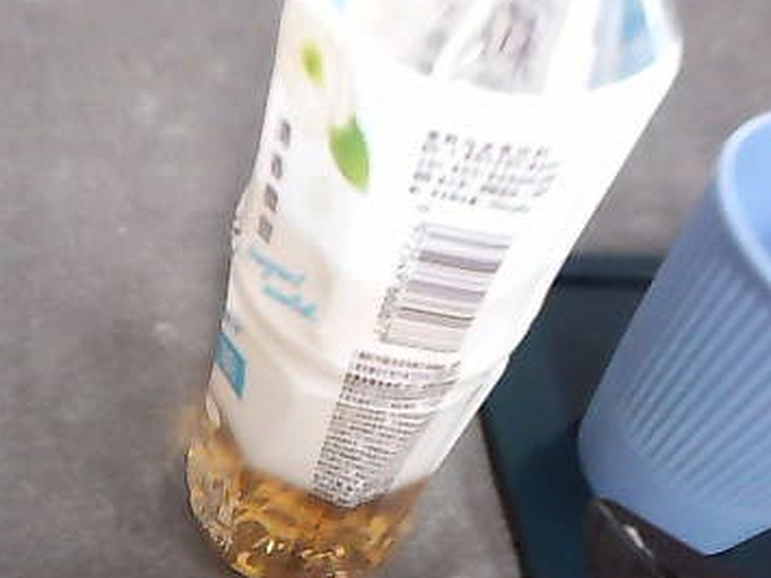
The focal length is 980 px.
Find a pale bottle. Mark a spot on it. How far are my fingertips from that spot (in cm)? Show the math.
Where the fingertips would meet: at (276, 536), depth ≈ 12.3 cm
Pale bottle: at (437, 192), depth ≈ 15.2 cm
Forward = object depth − fingertip depth = 15.2 − 12.3 = 2.9 cm
Right of the fingertips ≈ 2.5 cm
Down from the fingertips ≈ -4.6 cm
Total distance = √(forward² + right² + down²) = √(2.9² + 2.5² + (-4.6)²) = 6.0 cm
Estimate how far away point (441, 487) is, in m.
0.293
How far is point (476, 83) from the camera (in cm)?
14.9
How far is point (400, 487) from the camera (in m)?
0.226
